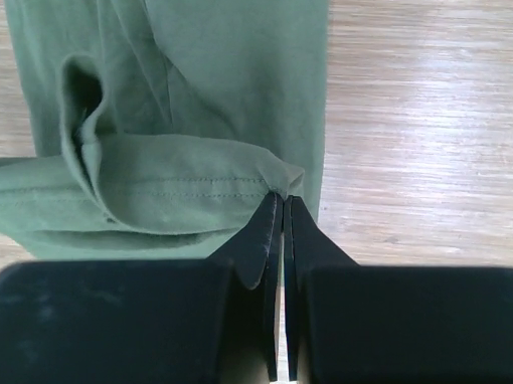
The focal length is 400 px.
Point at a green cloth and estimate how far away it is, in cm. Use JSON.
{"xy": [169, 32], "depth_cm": 22.1}
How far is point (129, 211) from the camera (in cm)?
15.8
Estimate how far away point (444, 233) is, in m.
0.259
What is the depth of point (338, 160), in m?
0.250
